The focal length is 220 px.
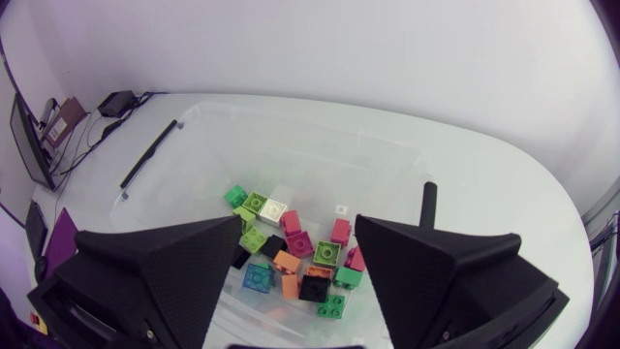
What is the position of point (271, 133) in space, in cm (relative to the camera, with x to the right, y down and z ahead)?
(-3.2, -3.3, 23.6)

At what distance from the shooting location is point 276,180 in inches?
11.56

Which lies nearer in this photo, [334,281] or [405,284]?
[405,284]

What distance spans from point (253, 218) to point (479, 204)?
1.297 feet

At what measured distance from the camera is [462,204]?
30.8 cm

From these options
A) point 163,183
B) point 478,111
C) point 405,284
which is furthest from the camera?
point 478,111

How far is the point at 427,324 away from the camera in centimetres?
4.6

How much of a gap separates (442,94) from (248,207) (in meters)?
0.455

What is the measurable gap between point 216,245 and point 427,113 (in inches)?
20.47

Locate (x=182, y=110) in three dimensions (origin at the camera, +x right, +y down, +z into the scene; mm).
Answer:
(-356, -160, 581)

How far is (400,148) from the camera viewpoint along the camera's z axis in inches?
7.13

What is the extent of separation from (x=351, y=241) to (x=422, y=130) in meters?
0.295

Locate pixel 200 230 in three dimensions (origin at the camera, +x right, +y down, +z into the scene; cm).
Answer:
(-3.5, 2.3, 6.9)

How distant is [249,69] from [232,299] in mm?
508

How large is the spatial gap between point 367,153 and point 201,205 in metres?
0.246

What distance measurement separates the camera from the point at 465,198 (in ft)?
1.028

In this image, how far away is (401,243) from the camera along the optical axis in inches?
2.62

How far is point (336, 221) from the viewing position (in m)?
0.294

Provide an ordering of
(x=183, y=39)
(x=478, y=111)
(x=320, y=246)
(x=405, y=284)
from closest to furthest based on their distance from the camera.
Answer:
(x=405, y=284) → (x=320, y=246) → (x=478, y=111) → (x=183, y=39)

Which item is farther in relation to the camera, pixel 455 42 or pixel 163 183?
pixel 455 42

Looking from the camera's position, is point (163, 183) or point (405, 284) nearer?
point (405, 284)

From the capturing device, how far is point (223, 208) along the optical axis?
346 millimetres

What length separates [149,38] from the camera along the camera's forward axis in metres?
0.498
